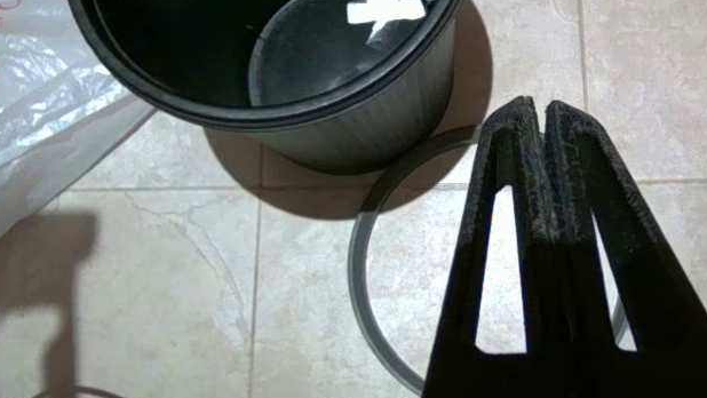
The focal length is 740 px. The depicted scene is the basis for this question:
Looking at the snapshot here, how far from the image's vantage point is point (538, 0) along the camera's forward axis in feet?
2.245

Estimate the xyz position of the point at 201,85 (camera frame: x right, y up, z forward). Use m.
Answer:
(-0.115, 0.090, 0.594)

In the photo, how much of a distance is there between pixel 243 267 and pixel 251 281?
1.6 cm

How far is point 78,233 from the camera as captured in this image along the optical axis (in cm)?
73.0

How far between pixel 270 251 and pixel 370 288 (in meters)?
0.098

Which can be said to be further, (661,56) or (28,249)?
(28,249)

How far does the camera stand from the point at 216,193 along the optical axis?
2.338 feet

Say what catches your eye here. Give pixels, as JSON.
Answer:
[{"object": "hoop", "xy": [360, 277]}]

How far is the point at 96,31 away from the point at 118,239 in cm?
28.8

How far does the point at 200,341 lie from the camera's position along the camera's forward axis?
0.690 meters

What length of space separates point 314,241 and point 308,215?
25 mm

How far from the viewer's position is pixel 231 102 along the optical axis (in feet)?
2.118

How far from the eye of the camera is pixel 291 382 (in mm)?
668

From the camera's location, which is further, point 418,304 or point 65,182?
point 65,182

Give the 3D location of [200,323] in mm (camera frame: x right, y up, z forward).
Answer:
(-132, -109, 693)

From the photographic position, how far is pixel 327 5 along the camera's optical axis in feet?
2.324

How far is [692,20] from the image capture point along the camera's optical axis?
0.651 meters

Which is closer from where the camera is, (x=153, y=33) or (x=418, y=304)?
(x=153, y=33)
